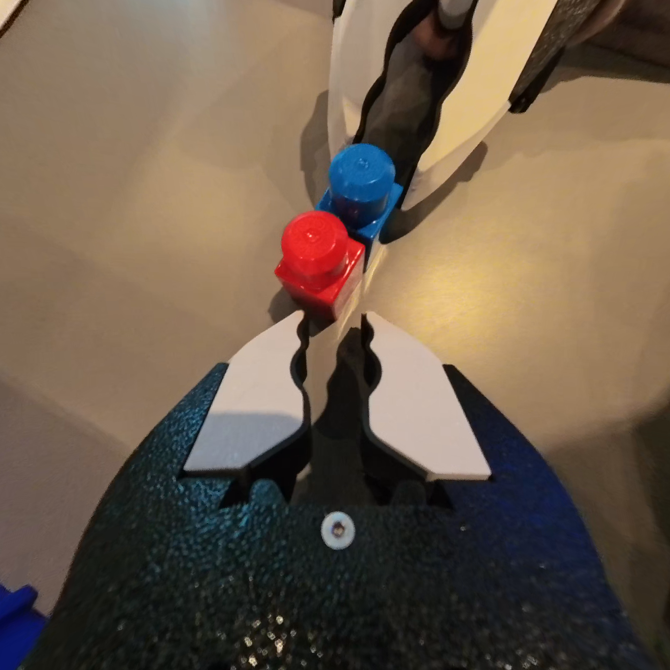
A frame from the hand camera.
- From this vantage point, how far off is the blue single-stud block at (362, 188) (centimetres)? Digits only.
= 10.9
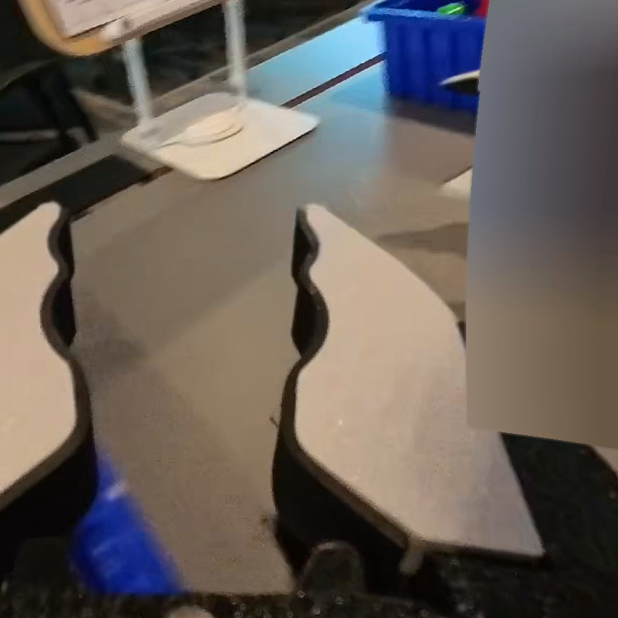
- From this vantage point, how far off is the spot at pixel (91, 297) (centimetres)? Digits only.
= 46.2
